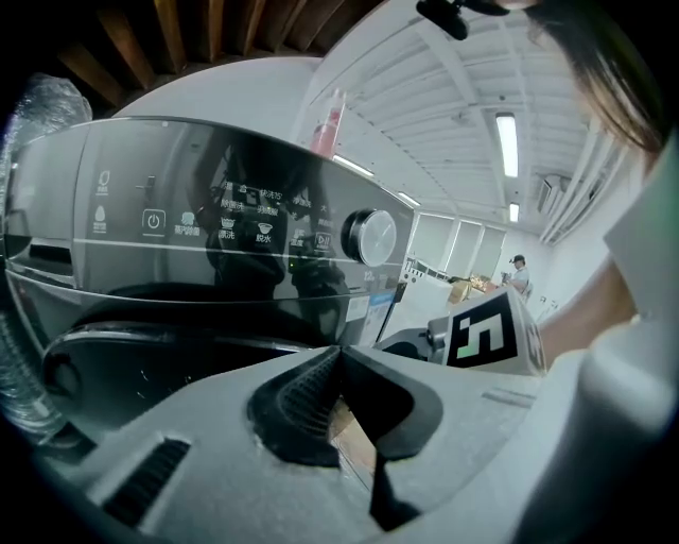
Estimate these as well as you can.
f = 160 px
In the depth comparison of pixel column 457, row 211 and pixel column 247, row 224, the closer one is pixel column 247, row 224.
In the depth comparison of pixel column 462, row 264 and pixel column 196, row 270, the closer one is pixel column 196, row 270.
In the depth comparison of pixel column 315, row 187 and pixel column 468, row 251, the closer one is pixel column 315, row 187.
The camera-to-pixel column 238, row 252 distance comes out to 4.3 inches.
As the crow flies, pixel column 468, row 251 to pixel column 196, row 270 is 242.7 inches.
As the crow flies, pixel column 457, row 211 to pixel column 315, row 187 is 248.0 inches.
